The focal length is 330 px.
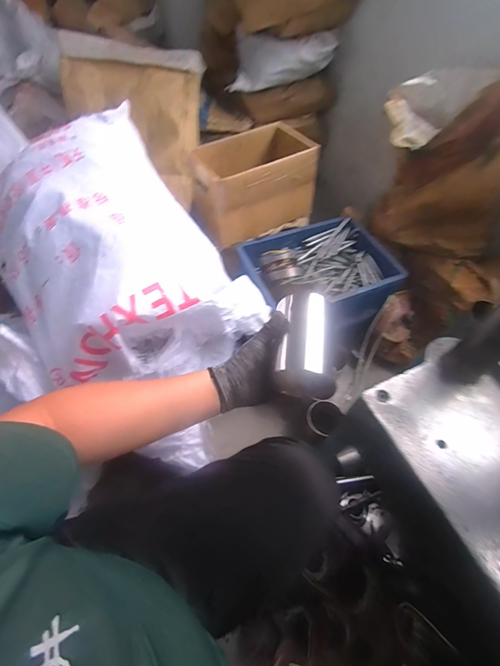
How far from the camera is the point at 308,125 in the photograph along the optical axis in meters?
1.399

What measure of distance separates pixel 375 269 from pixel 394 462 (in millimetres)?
540

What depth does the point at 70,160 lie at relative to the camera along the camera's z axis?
0.719 meters

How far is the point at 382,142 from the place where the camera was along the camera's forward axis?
1390mm

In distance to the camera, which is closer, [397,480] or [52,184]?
[52,184]

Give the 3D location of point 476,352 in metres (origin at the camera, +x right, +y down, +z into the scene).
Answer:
(0.344, 0.029, 0.503)

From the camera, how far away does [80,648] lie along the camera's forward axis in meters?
0.207

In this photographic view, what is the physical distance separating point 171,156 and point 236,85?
0.375m

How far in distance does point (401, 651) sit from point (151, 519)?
21.83 inches

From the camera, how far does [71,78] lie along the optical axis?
4.161 ft

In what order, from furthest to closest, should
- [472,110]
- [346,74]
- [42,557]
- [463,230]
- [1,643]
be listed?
[346,74] > [463,230] > [472,110] > [42,557] > [1,643]

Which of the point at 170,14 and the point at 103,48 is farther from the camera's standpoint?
the point at 170,14

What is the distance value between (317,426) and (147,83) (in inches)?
54.25

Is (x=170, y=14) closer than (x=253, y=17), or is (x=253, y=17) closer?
(x=253, y=17)

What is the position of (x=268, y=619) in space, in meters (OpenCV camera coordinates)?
(0.038, 0.588, 0.680)

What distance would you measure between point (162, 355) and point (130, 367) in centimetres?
10.8

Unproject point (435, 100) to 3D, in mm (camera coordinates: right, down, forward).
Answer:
(519, -649, 925)

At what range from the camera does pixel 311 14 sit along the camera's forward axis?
3.575 ft

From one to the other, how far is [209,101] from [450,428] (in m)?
1.550

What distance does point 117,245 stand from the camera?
0.577 m

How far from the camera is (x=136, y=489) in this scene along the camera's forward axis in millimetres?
512

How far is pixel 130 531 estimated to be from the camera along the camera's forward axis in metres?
0.457

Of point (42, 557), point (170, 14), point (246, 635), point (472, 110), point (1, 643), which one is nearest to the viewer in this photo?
point (1, 643)
